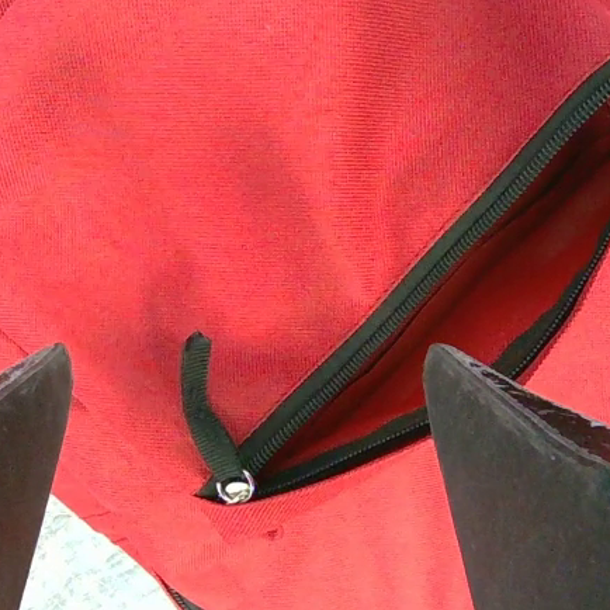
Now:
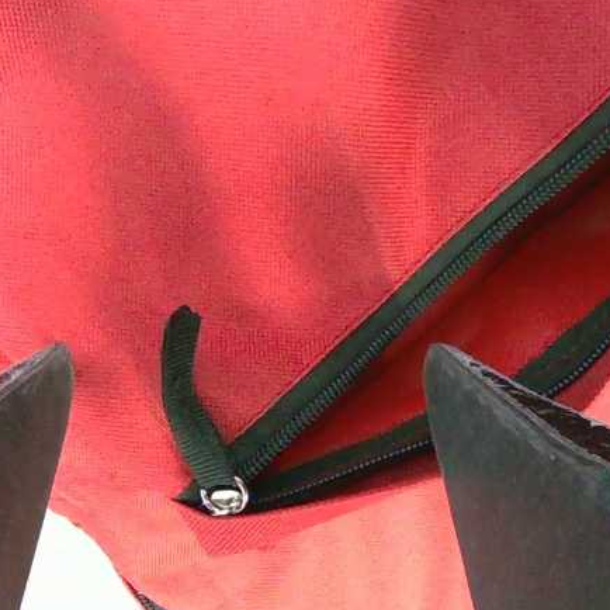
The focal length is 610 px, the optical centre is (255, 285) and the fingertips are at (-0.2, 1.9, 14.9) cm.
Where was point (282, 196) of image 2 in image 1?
[271, 243]
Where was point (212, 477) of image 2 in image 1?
[225, 470]
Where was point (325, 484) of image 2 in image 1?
[321, 475]
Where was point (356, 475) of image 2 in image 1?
[346, 467]
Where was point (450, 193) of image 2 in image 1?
[405, 234]
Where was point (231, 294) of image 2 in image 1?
[235, 324]
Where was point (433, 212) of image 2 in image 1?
[394, 250]
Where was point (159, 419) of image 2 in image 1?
[181, 427]
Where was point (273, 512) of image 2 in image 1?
[276, 497]
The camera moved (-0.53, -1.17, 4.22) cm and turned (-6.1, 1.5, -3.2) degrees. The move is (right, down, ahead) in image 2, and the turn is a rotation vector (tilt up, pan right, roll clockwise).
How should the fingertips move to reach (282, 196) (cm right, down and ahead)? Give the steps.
Same point in image 1: (271, 243)
Lens distortion: small
With the camera's turn undone = (271, 243) rotated by (6.1, -1.5, 3.2) degrees = (259, 178)
Disparity in x = 259 - 282 = -23 px
Pixels from centre = 259 - 255 = 4 px
Depth = (focal length × move right - pixels from centre × move ahead) / disparity = (610 × (-0.53) - 4 × 4.22) / (-23) = (-323.3 - 16.88) / (-23) = -340.18 / (-23) = 14.8 cm
Right of the camera = (x - centre x) × depth / focal length = (282 - 255) × 14.8 / 610 = 0.7 cm
Down from the camera = (y - centre y) × depth / focal length = (196 - 285) × 14.8 / 610 = -2.2 cm
Offset = (right, down, depth) - fingertips = (0.7, -2.2, 14.8) - (-0.2, 1.9, 14.9) = (0.9, -4.1, -0.1) cm
If I closed now, would that point be between the fingertips? no
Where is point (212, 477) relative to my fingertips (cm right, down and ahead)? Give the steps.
Same point in image 1: (225, 470)
Lens distortion: small
With the camera's turn undone = (225, 470) rotated by (6.1, -1.5, 3.2) degrees = (202, 399)
Disparity in y = 399 - 477 = -78 px
Pixels from centre = 399 - 285 = 114 px
Depth = (focal length × move down - pixels from centre × move ahead) / disparity = (610 × (-1.17) - 114 × 4.22) / (-78) = (-713.7 - 481.08) / (-78) = -1194.78 / (-78) = 15.3 cm
Right of the camera = (x - centre x) × depth / focal length = (212 - 255) × 15.3 / 610 = -1.1 cm
Down from the camera = (y - centre y) × depth / focal length = (477 - 285) × 15.3 / 610 = 4.8 cm
Offset = (right, down, depth) - fingertips = (-1.1, 4.8, 15.3) - (-0.2, 1.9, 14.9) = (-0.9, 2.9, 0.4) cm
If I closed now, would that point be between the fingertips? no
